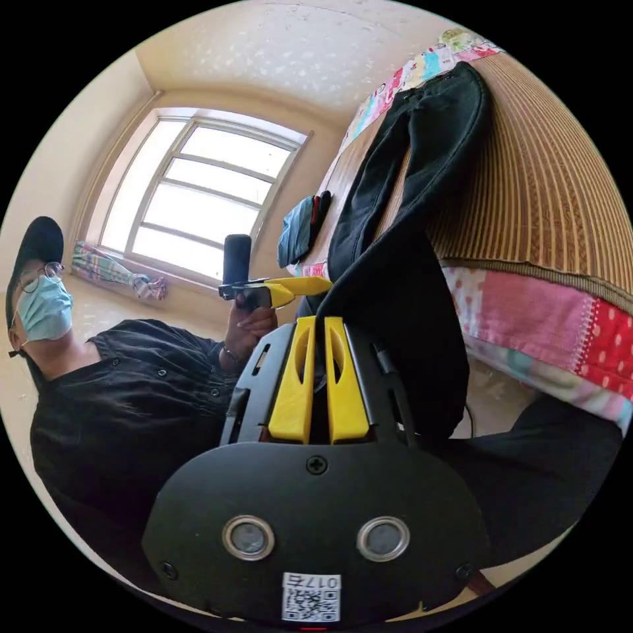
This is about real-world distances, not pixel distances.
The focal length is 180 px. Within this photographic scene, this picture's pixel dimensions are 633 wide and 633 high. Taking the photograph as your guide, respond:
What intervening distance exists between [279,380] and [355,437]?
1.56 inches

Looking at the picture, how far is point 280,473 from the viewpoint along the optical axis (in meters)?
0.042

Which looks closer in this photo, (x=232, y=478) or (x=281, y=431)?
(x=232, y=478)

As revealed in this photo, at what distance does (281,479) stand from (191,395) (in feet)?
1.095

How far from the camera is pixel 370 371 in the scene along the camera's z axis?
81 mm

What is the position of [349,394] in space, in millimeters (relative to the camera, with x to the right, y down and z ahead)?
(13, 29, 73)

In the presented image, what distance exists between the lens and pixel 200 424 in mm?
247

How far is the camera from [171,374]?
28.1cm

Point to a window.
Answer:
[198,198]

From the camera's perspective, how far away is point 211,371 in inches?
14.32

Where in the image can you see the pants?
(409, 217)

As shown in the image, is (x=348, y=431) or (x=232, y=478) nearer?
(x=232, y=478)

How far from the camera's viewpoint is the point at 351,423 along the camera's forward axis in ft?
0.204

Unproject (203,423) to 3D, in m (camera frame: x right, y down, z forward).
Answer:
(-0.195, 0.167, 0.251)

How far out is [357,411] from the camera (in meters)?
0.066

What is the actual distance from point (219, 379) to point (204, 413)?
0.092 metres

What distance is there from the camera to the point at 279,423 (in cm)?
6.2

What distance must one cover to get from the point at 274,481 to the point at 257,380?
1.77 inches
